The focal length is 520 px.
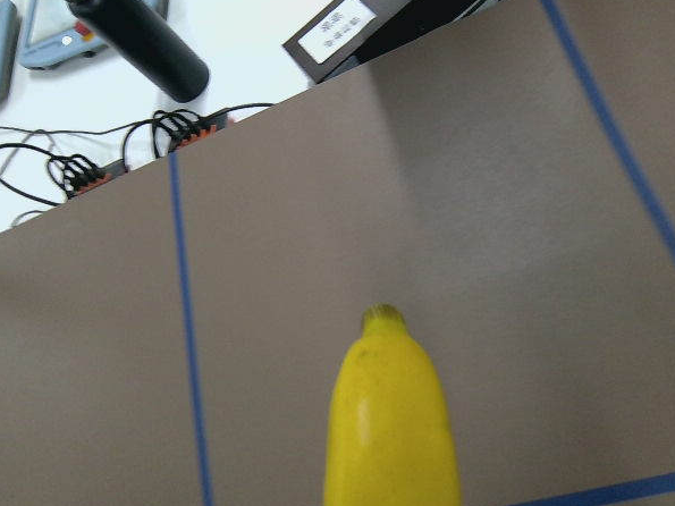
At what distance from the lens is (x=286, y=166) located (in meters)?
0.51

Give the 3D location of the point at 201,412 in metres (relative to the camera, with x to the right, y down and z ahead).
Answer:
(-0.119, 0.140, 0.459)

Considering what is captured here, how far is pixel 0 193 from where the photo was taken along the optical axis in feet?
2.81

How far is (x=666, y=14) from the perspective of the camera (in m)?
0.40

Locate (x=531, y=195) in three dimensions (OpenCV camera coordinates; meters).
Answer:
(0.150, -0.044, 0.403)

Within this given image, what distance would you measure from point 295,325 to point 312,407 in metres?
0.07

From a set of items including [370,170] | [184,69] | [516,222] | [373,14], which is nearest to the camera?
[516,222]

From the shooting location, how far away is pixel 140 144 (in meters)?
0.75

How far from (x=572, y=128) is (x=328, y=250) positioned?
0.720 feet

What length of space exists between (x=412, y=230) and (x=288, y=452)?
0.20 meters

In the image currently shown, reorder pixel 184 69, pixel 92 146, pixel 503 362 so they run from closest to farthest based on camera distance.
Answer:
pixel 503 362
pixel 184 69
pixel 92 146

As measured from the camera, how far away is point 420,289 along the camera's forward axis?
0.41 m

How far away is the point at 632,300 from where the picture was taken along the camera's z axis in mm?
353

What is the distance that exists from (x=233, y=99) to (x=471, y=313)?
1.523 feet

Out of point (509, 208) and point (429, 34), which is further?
point (429, 34)

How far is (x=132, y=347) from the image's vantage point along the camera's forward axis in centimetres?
51.3

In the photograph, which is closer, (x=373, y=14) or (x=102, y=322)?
(x=102, y=322)

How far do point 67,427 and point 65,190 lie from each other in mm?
324

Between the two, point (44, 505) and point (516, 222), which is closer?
point (516, 222)

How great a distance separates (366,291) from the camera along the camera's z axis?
0.43 meters

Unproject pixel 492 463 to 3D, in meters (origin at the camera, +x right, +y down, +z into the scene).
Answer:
(0.106, 0.144, 0.357)

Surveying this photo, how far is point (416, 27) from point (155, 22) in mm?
321

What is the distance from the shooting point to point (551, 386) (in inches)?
14.04
